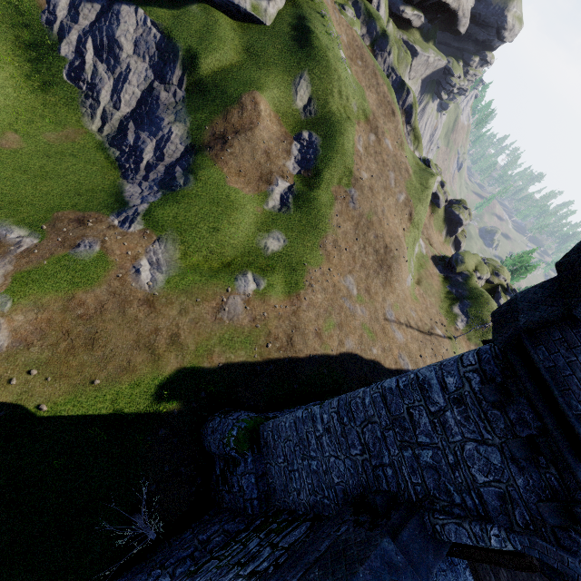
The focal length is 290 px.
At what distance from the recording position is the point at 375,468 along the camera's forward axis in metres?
8.27

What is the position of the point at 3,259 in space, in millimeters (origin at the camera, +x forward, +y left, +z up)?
(16391, 16211, 1767)

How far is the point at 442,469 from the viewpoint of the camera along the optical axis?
667cm

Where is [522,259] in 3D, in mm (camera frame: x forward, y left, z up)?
(67312, -53745, 7257)

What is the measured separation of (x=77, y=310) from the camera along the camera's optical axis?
16.4 metres

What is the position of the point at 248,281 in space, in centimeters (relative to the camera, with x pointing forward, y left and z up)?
(2186, 318, 65)

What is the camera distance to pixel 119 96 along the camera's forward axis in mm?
27188

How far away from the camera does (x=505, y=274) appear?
47.2 meters

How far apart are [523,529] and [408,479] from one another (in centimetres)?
242

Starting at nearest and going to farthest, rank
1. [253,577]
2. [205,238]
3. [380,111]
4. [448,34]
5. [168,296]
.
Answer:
1. [253,577]
2. [168,296]
3. [205,238]
4. [380,111]
5. [448,34]

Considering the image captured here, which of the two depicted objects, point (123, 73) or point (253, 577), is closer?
point (253, 577)

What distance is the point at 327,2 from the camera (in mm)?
36469

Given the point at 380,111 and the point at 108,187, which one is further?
the point at 380,111

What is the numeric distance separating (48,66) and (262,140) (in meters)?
19.6

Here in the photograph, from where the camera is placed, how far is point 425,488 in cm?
700

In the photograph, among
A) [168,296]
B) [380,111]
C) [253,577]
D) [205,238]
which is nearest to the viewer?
[253,577]

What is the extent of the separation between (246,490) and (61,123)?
32.2 m

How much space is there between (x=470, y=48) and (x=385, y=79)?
5522 centimetres

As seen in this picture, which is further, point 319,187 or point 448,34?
point 448,34

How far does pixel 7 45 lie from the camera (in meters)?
24.9

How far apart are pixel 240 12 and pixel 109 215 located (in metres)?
25.9

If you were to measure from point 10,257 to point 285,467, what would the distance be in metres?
18.9

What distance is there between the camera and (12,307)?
49.6ft
